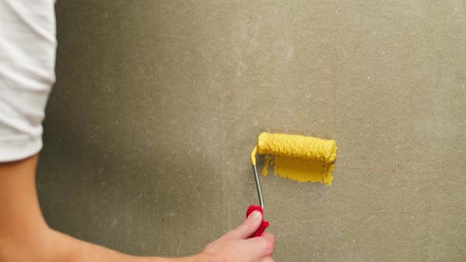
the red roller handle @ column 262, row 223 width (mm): 30
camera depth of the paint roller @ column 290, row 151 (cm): 109.5
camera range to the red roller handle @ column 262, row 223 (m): 0.986
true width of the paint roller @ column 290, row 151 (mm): 108
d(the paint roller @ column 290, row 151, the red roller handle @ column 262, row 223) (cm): 15.4
